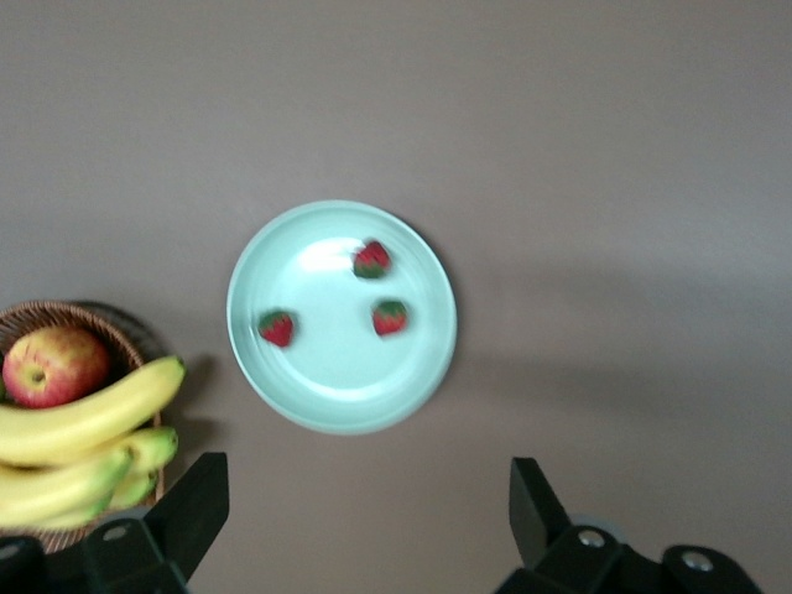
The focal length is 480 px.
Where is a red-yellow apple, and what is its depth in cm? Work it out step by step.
Pixel: (52, 366)
Opposite edges: (47, 326), (66, 403)
Size in pixels = √((66 − 47)² + (403 − 326)²) = 79 px
Physical size ≈ 6.7 cm
Distance = focal length × physical size ÷ size in pixels = 480 × 6.7 ÷ 79 = 40.7 cm
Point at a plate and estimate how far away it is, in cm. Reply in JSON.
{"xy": [335, 358], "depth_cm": 43.4}
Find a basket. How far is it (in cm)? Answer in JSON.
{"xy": [50, 314], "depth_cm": 43.1}
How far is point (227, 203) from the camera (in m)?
0.43
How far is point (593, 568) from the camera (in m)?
0.09
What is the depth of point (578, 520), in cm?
43.3
